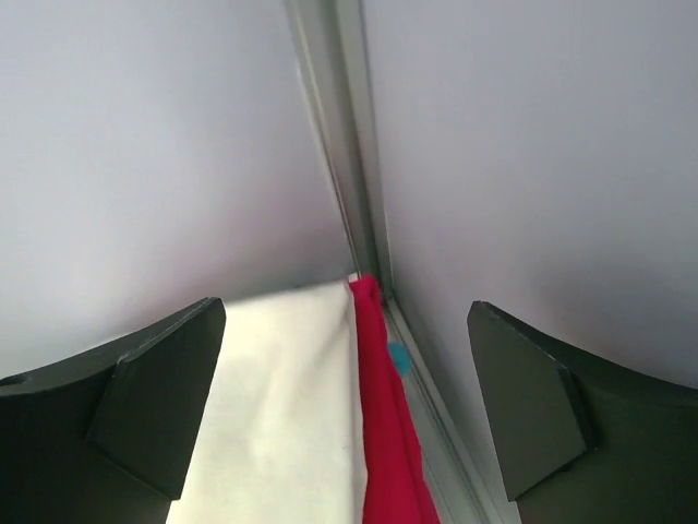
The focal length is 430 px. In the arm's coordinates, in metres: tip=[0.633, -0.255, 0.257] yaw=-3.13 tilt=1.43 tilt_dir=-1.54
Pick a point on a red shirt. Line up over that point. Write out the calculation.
Red shirt: at (384, 438)
Spot straight below the gripper: (374, 406)
Offset right in the image ≈ 0.006 m
Offset up in the image ≈ -0.018 m
Image right, in the arm's axes = (cos(yaw), sin(yaw)) = (cos(-3.13), sin(-3.13)) = (-1.000, -0.012)
Image up, in the arm's axes = (-sin(yaw), cos(yaw)) = (0.012, -1.000)
Move = offset right × image right + offset up × image up = 0.006 × (-1.000, -0.012) + (-0.018) × (0.012, -1.000) = (-0.006, 0.018) m
Target = tip + move = (0.633, -0.255) + (-0.006, 0.018) = (0.627, -0.237) m
Distance to move = √((-0.006)² + 0.018²) = 0.019 m
Lined up already (within 0.02 m)? 0.019 < 0.02, so yes
